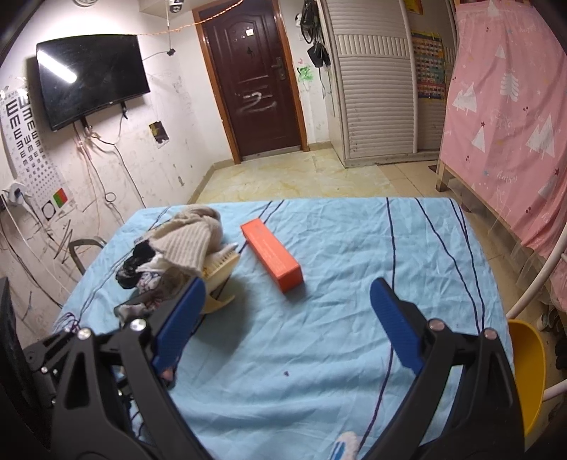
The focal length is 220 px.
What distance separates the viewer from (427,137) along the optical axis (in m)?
1.737

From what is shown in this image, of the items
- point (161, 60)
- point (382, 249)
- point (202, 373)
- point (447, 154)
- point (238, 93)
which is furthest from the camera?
point (238, 93)

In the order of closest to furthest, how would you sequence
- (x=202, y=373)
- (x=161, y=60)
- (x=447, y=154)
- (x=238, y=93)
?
(x=202, y=373), (x=447, y=154), (x=161, y=60), (x=238, y=93)

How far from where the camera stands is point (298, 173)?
6.706 ft

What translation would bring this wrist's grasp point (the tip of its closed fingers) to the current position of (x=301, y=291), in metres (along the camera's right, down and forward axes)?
(0.011, 0.024, 0.060)

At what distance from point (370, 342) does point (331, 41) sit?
1883 millimetres

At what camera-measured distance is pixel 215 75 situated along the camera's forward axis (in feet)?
6.111

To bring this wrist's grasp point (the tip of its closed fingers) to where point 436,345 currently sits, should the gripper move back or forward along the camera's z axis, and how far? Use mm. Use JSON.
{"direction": "back", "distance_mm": 76}

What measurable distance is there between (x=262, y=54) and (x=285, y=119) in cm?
81.4

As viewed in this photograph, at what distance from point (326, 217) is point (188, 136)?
2219 millimetres

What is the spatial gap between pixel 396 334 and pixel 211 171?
104.08 inches

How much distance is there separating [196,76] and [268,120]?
0.993 meters

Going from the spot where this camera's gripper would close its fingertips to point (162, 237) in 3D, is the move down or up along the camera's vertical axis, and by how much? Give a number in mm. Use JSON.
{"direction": "up", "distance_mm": 24}

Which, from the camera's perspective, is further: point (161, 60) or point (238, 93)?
point (238, 93)

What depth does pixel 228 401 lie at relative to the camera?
116 millimetres

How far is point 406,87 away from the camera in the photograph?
142.4 cm

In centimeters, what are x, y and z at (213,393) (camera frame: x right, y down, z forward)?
(-5.6, 12.9, 12.1)

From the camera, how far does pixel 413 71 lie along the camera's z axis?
130.8 cm

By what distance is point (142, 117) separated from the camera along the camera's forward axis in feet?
4.076

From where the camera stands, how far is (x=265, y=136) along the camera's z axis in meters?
2.384

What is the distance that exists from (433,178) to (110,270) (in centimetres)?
209.0

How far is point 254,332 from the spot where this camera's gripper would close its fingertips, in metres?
0.070

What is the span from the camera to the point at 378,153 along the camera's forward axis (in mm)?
1850

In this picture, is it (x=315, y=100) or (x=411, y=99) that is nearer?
(x=411, y=99)

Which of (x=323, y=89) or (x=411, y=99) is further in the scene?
(x=323, y=89)

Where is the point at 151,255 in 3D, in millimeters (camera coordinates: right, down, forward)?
(-158, 37, 217)

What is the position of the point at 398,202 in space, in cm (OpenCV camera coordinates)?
(14.2, -2.7, 25.3)
